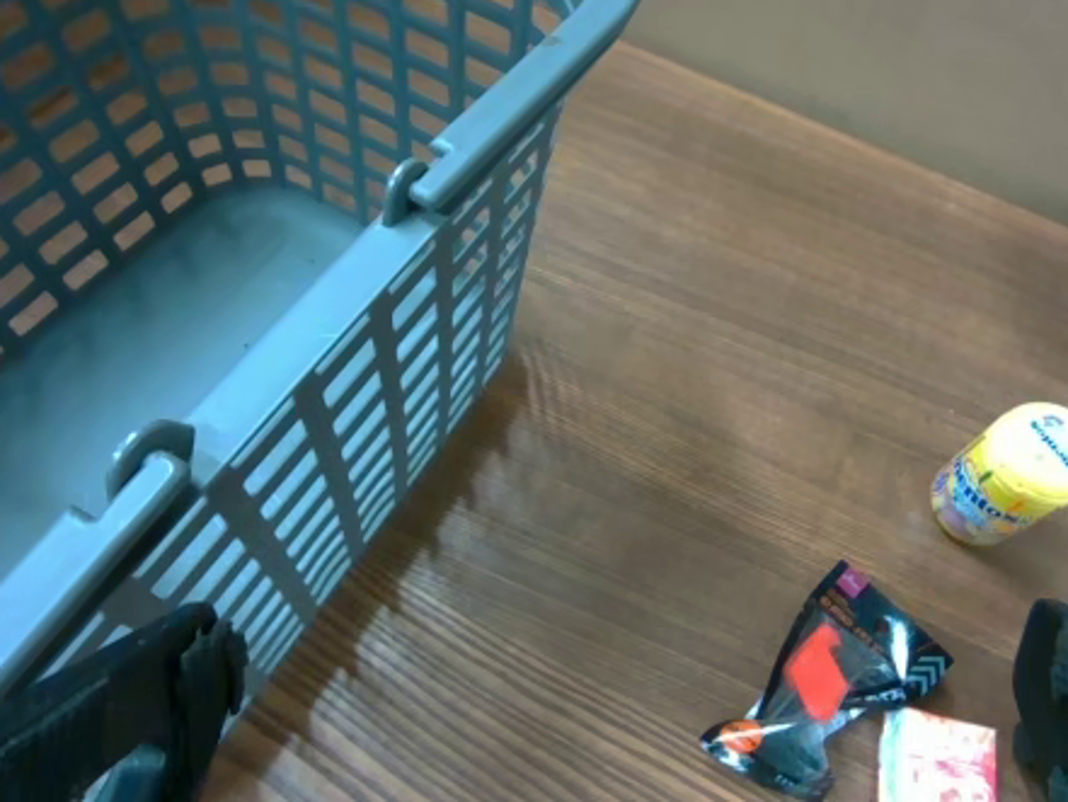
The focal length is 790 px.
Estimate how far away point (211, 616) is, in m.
0.093
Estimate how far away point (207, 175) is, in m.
0.505
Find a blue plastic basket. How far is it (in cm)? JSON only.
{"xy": [202, 127], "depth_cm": 47.6}
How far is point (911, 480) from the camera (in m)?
0.515
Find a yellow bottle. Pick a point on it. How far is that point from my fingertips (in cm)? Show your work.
Where the fingertips would meet: pixel (618, 645), depth: about 9.5 cm
Yellow bottle: pixel (1025, 471), depth: about 42.4 cm
Ahead = object depth - fingertip depth = 42.4 - 9.5 = 32.9 cm
Right of the fingertips: about 21.8 cm
Down from the fingertips: about 2.2 cm
Distance = sqrt(ahead^2 + right^2 + down^2) = sqrt(32.9^2 + 21.8^2 + 2.2^2) = 39.5 cm
